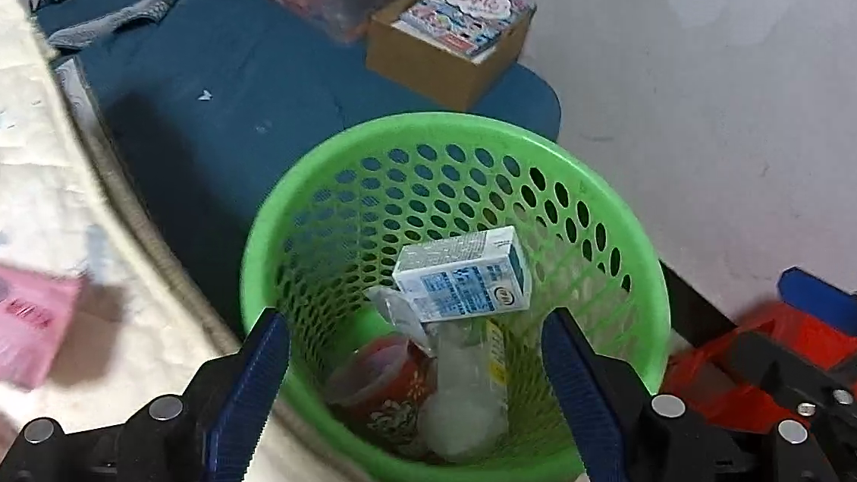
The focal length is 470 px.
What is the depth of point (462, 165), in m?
0.376
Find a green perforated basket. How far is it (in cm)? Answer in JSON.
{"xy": [291, 227], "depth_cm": 29.4}
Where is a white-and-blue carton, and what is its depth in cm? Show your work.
Pixel: (463, 275)
Edges: (397, 289), (527, 266)
Span in the image = √((527 − 397)² + (289 − 266)²) = 132 px
Actual span ≈ 11.6 cm
Distance = focal length × actual span ÷ span in the image = 470 × 11.6 ÷ 132 = 41.3 cm
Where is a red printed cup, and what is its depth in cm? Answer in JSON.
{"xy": [384, 382], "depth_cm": 35.5}
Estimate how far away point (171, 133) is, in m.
0.669
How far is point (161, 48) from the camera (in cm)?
79.5
